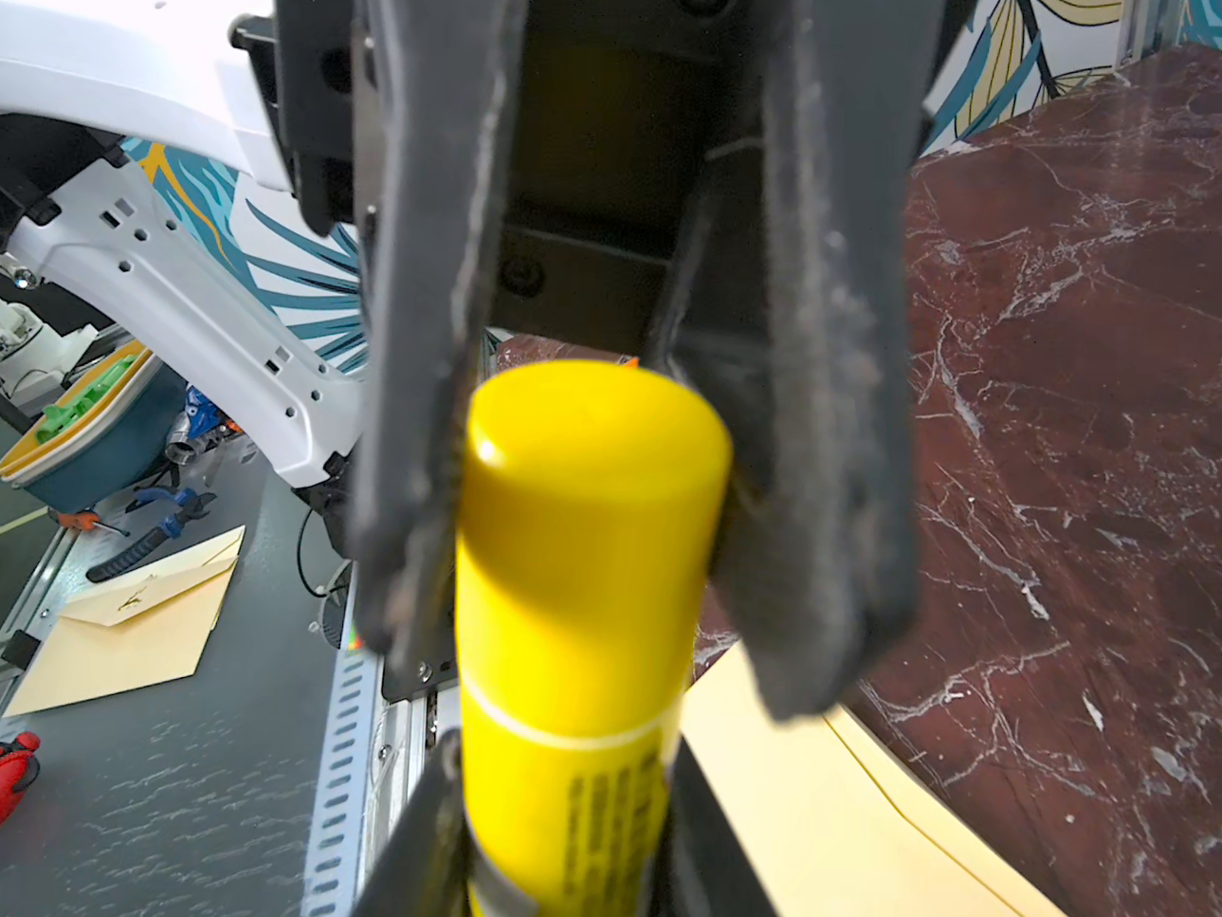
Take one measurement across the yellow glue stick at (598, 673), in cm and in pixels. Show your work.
Actual span: about 2.3 cm
Opposite edges: (458, 659), (687, 682)
Span in pixels = sqrt((687 - 458)^2 + (682 - 659)^2) = 230 px
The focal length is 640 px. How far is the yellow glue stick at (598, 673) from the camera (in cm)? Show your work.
Depth = focal length * actual span / span in pixels = 640 * 2.3 / 230 = 6.4 cm
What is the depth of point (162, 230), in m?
0.345
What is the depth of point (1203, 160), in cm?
48.3
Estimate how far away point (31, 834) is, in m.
0.500
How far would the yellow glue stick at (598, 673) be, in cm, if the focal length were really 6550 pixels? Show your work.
Depth = focal length * actual span / span in pixels = 6550 * 2.3 / 230 = 65.5 cm
